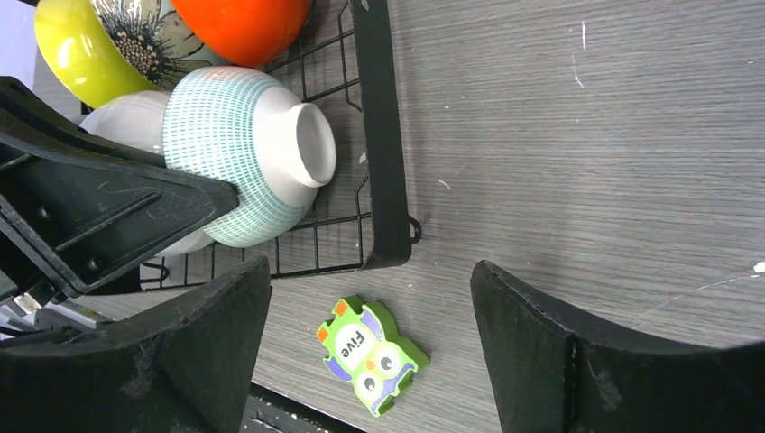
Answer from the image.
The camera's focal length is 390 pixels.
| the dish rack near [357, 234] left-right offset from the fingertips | left by 11 mm |
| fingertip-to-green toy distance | 121 mm |
